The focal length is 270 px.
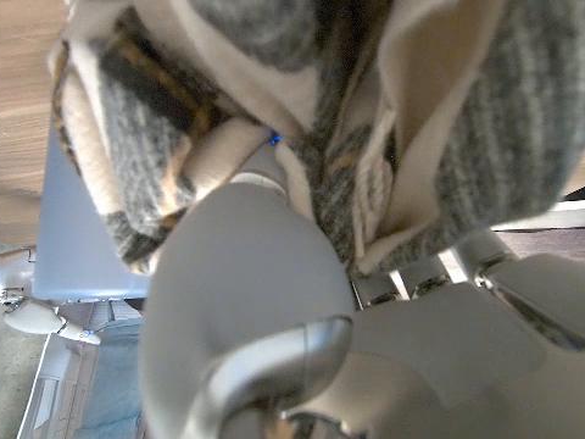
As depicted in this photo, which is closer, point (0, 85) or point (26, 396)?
point (0, 85)

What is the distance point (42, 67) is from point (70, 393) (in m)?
0.978

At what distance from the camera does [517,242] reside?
1.914 feet

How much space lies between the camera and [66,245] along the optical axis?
0.179 meters

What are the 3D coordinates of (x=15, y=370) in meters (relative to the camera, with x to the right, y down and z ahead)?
(-0.809, 0.409, 0.848)

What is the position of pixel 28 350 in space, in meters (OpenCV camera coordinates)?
(-0.802, 0.372, 0.883)

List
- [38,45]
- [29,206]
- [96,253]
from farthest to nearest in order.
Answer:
[29,206] > [38,45] > [96,253]

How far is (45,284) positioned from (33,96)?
7.69 inches

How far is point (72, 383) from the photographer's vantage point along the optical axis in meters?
0.867

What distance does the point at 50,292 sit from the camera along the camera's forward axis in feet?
0.568

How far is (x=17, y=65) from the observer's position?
0.242 meters

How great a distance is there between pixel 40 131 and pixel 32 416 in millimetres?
850

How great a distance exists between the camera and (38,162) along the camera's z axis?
390 mm

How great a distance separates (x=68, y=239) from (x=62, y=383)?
959 mm

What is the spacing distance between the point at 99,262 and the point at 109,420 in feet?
2.982

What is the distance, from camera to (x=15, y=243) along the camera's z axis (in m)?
0.831

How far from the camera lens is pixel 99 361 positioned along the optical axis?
2.883ft

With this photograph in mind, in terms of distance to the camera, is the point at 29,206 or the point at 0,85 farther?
the point at 29,206

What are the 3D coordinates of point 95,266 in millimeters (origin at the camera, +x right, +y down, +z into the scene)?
(-120, 27, 177)

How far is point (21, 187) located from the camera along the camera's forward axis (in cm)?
47.2

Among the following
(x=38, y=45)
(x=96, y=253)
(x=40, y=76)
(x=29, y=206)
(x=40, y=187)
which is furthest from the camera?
(x=29, y=206)

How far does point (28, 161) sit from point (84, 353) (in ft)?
2.502
